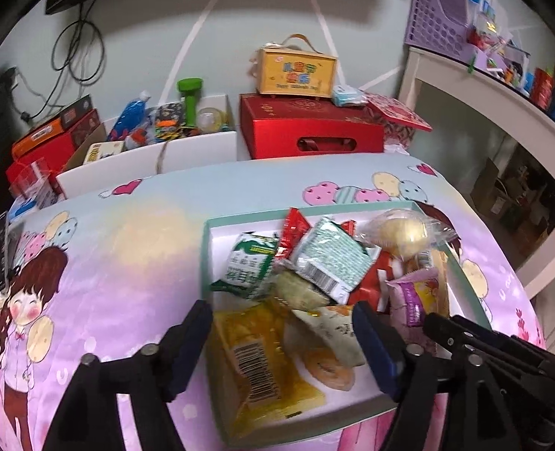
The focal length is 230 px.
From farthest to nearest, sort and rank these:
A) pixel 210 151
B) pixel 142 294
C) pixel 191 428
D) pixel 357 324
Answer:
pixel 210 151
pixel 142 294
pixel 191 428
pixel 357 324

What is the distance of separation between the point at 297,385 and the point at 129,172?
445 millimetres

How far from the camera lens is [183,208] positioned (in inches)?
12.13

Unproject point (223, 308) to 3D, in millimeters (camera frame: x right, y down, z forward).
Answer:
(-53, 80, 211)

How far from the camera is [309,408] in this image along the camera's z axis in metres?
0.13

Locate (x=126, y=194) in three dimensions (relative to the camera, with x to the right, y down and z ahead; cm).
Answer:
(-25.1, -5.7, 32.3)

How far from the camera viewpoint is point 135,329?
0.18 metres

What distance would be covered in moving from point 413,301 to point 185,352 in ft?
0.56

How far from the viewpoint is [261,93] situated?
0.59 m

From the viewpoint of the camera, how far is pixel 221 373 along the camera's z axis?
0.486 ft

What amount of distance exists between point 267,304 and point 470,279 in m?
0.28

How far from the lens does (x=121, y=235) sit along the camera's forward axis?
0.27 metres

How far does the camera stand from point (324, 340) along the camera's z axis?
0.456 feet

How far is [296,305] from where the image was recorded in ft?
0.58

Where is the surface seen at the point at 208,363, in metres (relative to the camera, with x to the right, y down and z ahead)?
(-0.057, 0.111, 0.157)

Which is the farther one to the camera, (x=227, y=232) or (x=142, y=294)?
(x=227, y=232)

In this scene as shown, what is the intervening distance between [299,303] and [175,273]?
144 millimetres

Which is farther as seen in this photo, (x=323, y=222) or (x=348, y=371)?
(x=323, y=222)

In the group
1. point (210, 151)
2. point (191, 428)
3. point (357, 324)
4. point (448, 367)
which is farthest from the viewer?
point (210, 151)

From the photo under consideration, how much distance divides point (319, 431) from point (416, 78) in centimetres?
89.4

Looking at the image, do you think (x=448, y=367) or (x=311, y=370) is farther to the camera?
(x=311, y=370)

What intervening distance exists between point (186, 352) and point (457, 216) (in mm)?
442

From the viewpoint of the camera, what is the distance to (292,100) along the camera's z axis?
1.849 ft
